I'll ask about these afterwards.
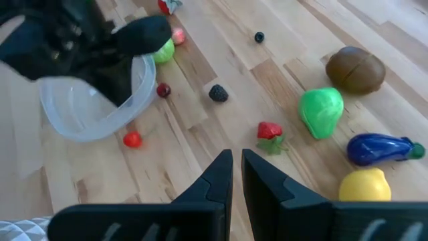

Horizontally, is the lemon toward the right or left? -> Right
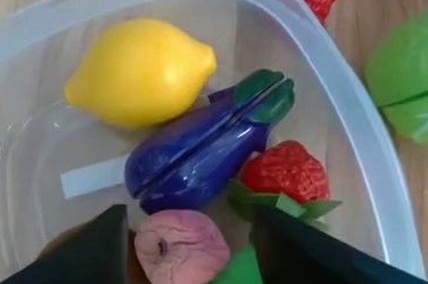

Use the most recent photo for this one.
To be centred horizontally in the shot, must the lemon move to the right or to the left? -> Right
